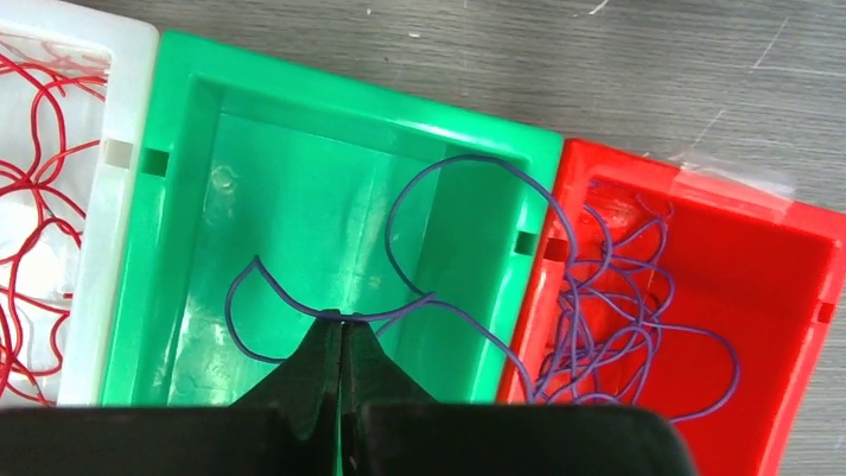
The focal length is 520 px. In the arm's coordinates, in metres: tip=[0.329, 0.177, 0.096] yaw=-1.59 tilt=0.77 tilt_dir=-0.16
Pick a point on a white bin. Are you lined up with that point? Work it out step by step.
White bin: at (39, 29)
Where the gripper would land if it went straight down: (316, 282)
Error right in the picture ≈ -0.078 m
Error up in the picture ≈ 0.079 m
Picture right, in the arm's axes = (cos(yaw), sin(yaw)) = (cos(-1.59), sin(-1.59)) = (-0.019, -1.000)
Picture up, in the arm's axes = (-sin(yaw), cos(yaw)) = (1.000, -0.019)
Move = error right × picture right + error up × picture up = -0.078 × (-0.019, -1.000) + 0.079 × (1.000, -0.019) = (0.080, 0.076) m
Target = tip + move = (0.329, 0.177) + (0.080, 0.076) = (0.409, 0.253) m
Length of the move = √(0.080² + 0.076²) = 0.110 m
Lined up (within 0.02 m)? 0.110 ≥ 0.02, so no
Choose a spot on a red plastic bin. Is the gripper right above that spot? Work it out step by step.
Red plastic bin: at (756, 260)
Where the gripper would land if it went straight down: (316, 282)
Error right in the picture ≈ 0.172 m
Error up in the picture ≈ 0.013 m
Picture right, in the arm's axes = (cos(yaw), sin(yaw)) = (cos(-1.59), sin(-1.59)) = (-0.019, -1.000)
Picture up, in the arm's axes = (-sin(yaw), cos(yaw)) = (1.000, -0.019)
Move = error right × picture right + error up × picture up = 0.172 × (-0.019, -1.000) + 0.013 × (1.000, -0.019) = (0.010, -0.172) m
Target = tip + move = (0.329, 0.177) + (0.010, -0.172) = (0.339, 0.005) m
Length of the move = √(0.010² + (-0.172)²) = 0.172 m
Lined up (within 0.02 m)? 0.172 ≥ 0.02, so no
